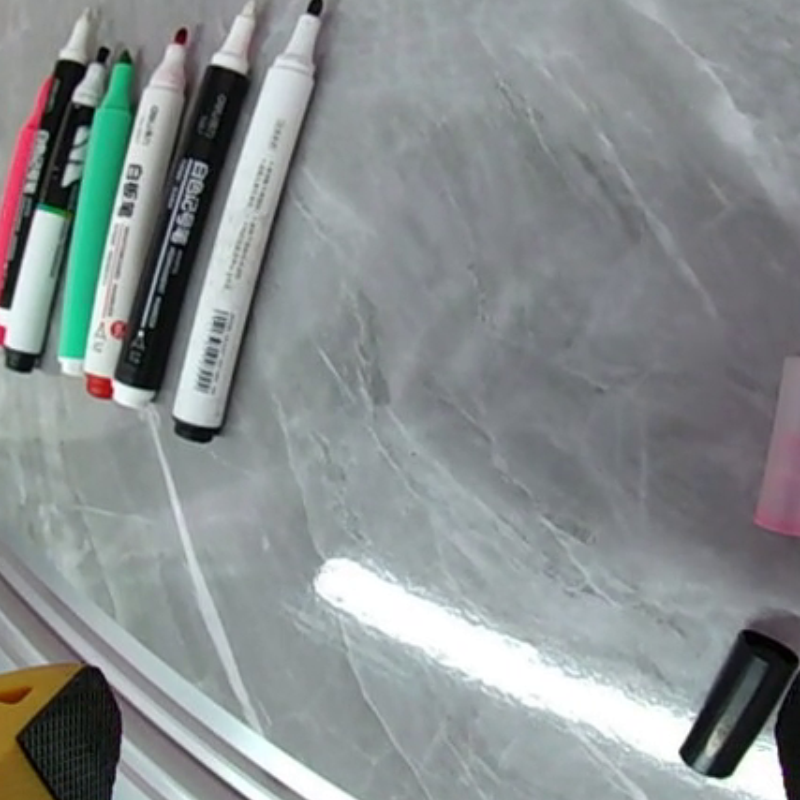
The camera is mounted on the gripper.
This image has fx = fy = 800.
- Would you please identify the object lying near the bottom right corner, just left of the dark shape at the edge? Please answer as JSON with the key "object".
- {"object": "black pen cap"}
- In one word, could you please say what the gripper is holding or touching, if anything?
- Nothing
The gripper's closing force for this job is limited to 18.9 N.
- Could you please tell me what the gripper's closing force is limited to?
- The gripper's closing force is limited to 18.9 N.
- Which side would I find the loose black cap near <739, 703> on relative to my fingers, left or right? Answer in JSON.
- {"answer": "right"}
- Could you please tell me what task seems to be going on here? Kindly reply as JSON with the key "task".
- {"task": "sorting pens and putting their caps back on"}
